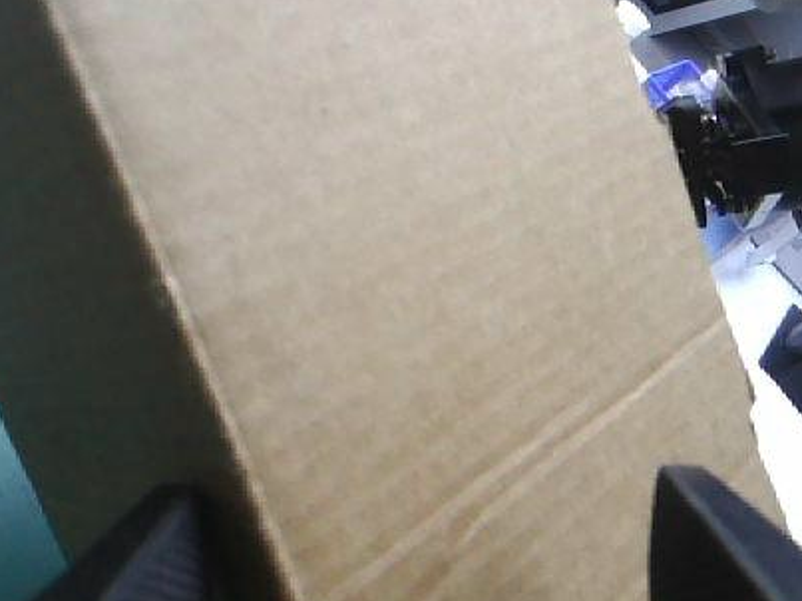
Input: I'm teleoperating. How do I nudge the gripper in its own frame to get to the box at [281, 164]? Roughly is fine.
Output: The gripper should go 2cm to the left, 4cm up and 2cm forward.
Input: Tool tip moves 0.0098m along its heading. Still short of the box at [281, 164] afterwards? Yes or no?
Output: Yes.
